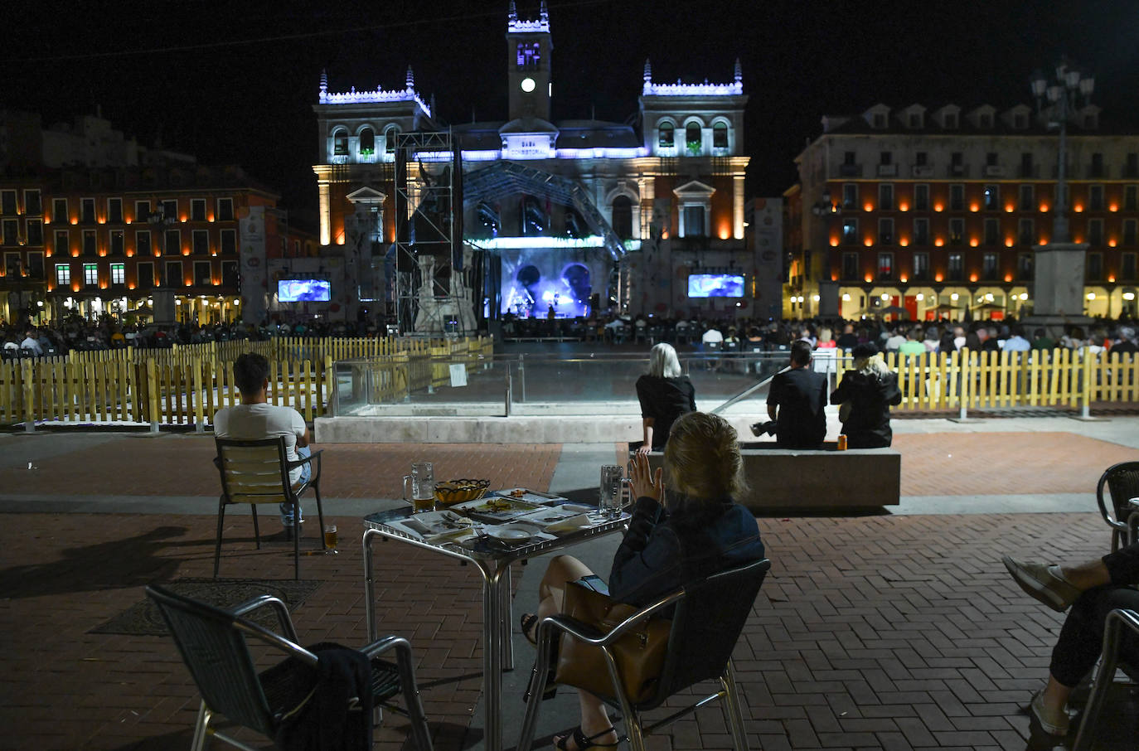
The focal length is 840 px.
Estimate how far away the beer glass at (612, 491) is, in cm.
404.7
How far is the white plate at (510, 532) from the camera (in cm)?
342.8
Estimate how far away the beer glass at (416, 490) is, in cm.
411.7
